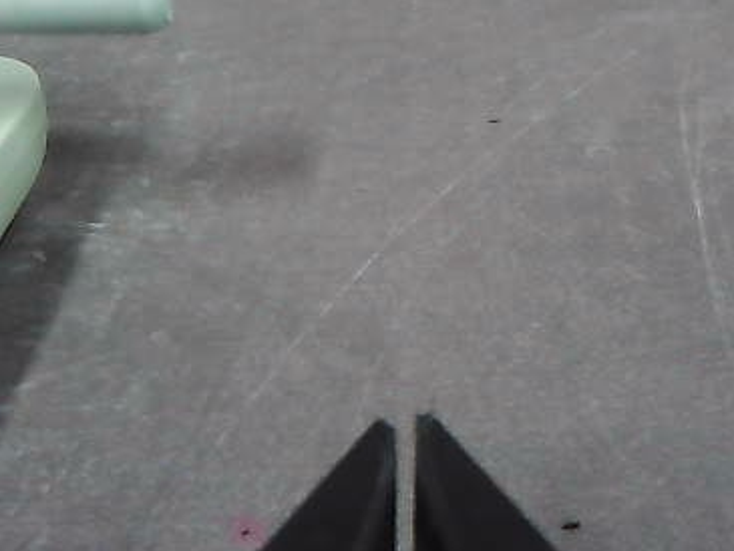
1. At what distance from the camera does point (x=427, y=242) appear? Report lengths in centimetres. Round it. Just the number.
37
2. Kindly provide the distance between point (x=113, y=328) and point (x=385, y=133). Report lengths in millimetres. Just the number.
176
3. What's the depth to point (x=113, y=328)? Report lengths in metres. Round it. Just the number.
0.33
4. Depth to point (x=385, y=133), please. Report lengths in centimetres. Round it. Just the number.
44
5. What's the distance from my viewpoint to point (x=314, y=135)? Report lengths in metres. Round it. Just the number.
0.44
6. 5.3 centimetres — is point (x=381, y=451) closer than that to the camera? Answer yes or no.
no
